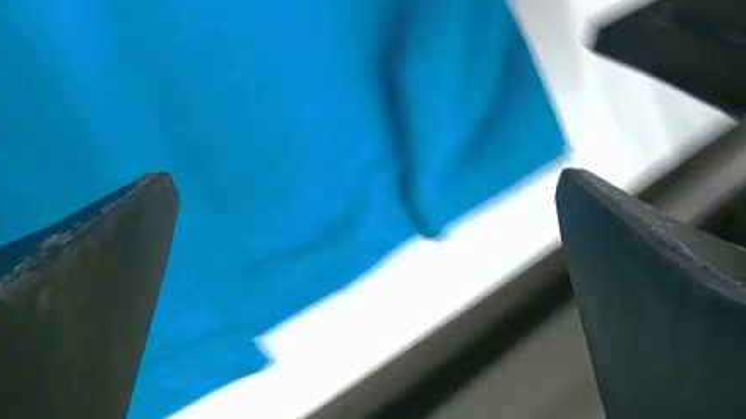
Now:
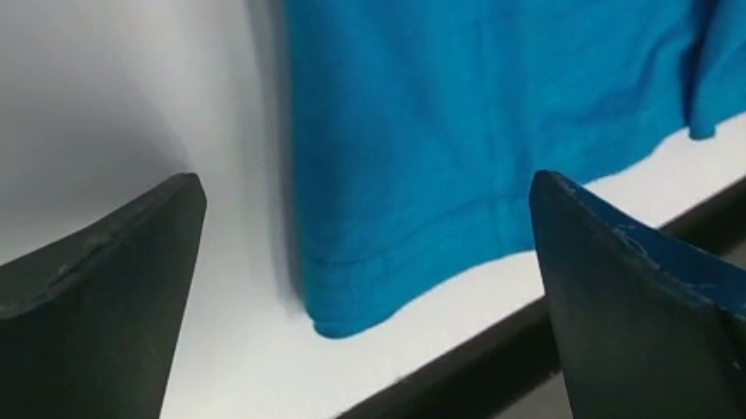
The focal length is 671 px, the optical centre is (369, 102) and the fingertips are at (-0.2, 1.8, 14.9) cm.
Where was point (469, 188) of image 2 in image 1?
[191, 330]
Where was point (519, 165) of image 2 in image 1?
[230, 305]
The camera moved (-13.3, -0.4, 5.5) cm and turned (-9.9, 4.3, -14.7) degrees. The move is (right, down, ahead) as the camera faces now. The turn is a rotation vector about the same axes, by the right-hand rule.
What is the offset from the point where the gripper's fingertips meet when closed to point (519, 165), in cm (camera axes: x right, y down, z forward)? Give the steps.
Match in image 1: (230, 305)
Lens distortion: small
With the camera's turn undone = (230, 305) rotated by (9.9, -4.3, 14.7) degrees = (150, 140)
Shift in x = 150 - 519 = -369 px
Pixels from centre = 150 - 369 = -219 px
Depth = (focal length * move right - pixels from centre * move ahead) / shift = (671 * (-13.3) - (-219) * 5.5) / (-369) = (-8924.3 - (-1204.5)) / (-369) = -7719.8 / (-369) = 20.9 cm
Right of the camera = (x - centre x) * depth / focal length = (519 - 369) * 20.9 / 671 = 4.7 cm
Down from the camera = (y - centre y) * depth / focal length = (165 - 102) * 20.9 / 671 = 2.0 cm
Offset = (right, down, depth) - fingertips = (4.7, 2.0, 20.9) - (-0.2, 1.8, 14.9) = (4.9, 0.2, 6.0) cm
Between the fingers? no
